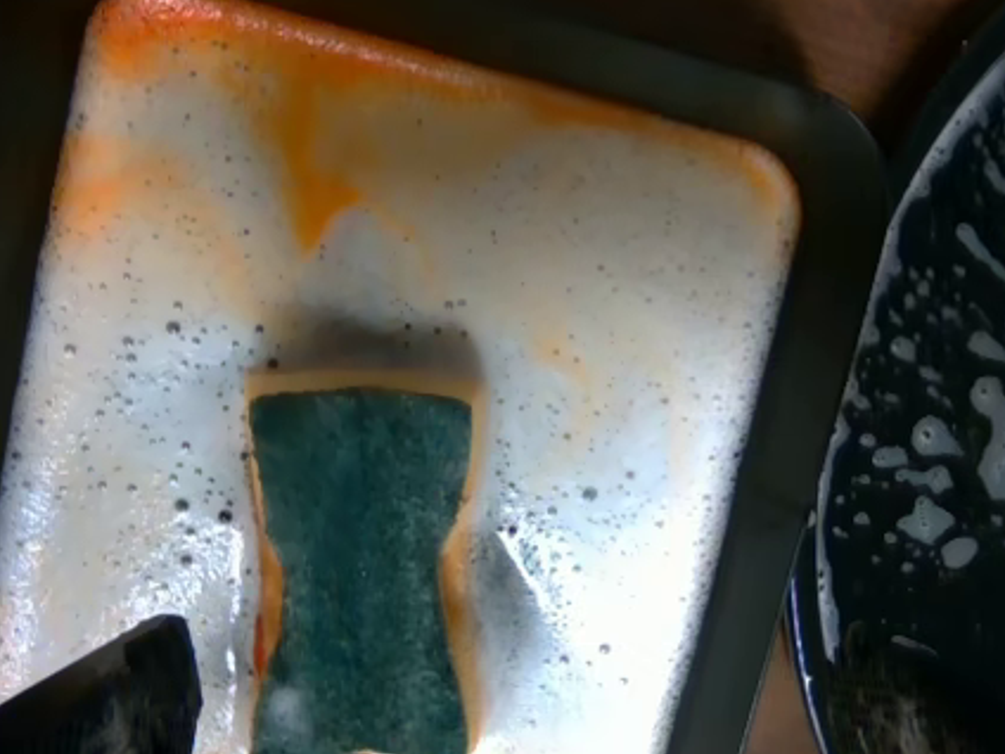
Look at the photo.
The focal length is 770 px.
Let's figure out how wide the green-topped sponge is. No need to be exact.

Roughly 5 cm.

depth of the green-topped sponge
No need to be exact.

Roughly 17 cm.

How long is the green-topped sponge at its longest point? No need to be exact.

Roughly 8 cm.

